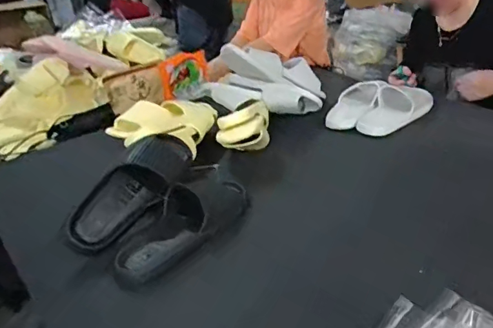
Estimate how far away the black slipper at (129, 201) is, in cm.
80.7
